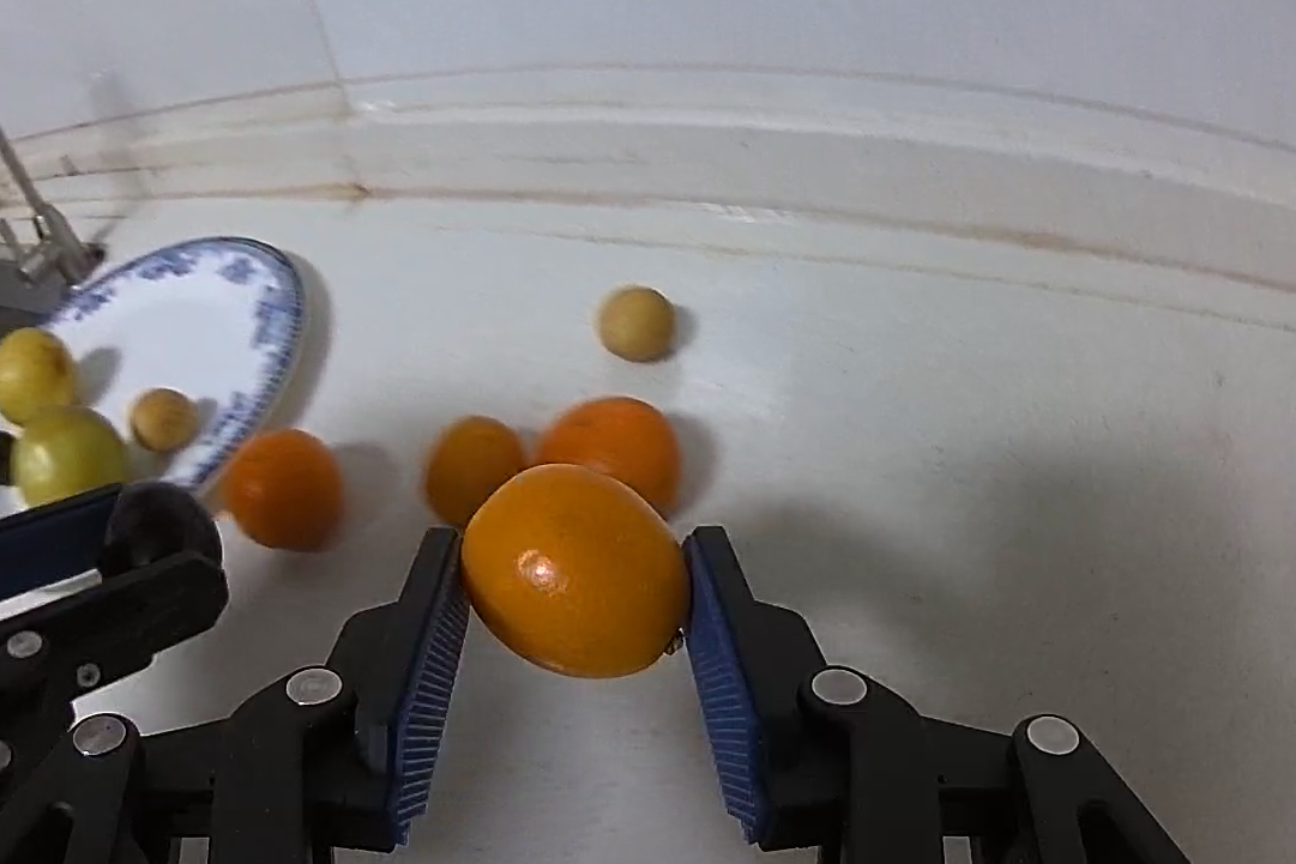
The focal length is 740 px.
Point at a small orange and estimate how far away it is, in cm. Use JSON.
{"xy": [619, 435], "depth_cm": 19.8}
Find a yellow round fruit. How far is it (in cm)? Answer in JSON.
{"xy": [32, 370], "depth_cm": 27.2}
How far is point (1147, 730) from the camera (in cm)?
13.1
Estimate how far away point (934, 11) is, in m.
0.236
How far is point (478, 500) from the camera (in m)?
0.207
